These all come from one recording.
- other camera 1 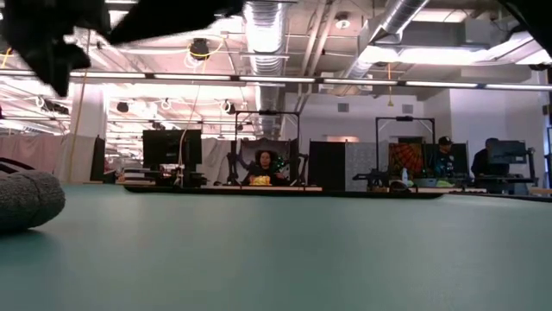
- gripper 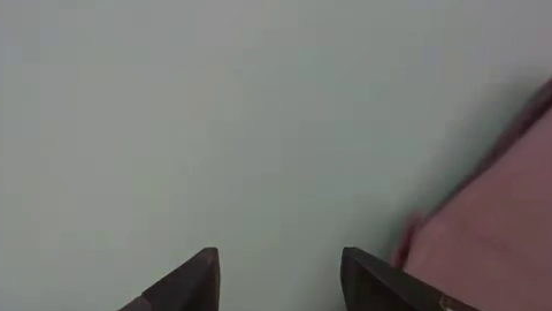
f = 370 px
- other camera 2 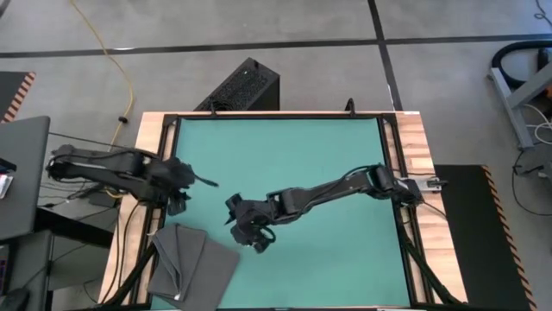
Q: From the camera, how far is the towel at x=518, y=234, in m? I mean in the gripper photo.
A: Roughly 0.271 m from the viewpoint.
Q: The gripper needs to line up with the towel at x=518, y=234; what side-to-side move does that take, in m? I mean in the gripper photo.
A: Maybe 0.190 m right.
